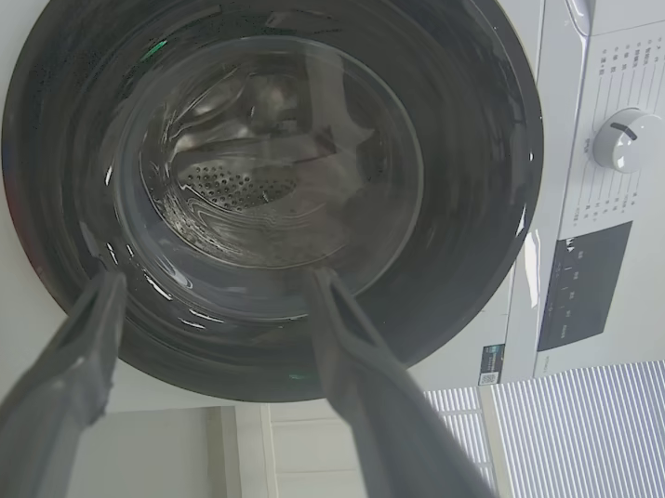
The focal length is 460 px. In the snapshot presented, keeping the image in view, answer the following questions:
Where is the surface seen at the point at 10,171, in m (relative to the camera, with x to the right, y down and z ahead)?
(-0.303, -0.075, 0.377)

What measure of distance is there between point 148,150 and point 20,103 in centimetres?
13.1

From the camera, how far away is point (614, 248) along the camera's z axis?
55.9 cm

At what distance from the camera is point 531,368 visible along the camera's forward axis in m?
0.620

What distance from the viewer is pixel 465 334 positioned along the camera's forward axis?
1.889 ft

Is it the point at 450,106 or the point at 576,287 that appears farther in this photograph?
the point at 576,287

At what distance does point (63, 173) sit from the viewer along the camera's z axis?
39.0cm

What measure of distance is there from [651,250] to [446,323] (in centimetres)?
25.8

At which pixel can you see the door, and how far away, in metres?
(478, 163), 0.436 metres

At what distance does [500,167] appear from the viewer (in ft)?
1.422

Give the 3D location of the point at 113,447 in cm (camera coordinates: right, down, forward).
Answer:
(-50.0, 46.1, 96.0)

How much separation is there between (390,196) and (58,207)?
1.093 ft

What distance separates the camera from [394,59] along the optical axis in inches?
15.57

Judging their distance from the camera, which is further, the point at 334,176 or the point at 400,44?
the point at 334,176

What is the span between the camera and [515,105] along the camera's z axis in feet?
1.335

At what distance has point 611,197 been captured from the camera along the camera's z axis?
523 mm

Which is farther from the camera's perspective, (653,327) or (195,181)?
(653,327)

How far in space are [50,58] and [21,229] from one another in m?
0.174
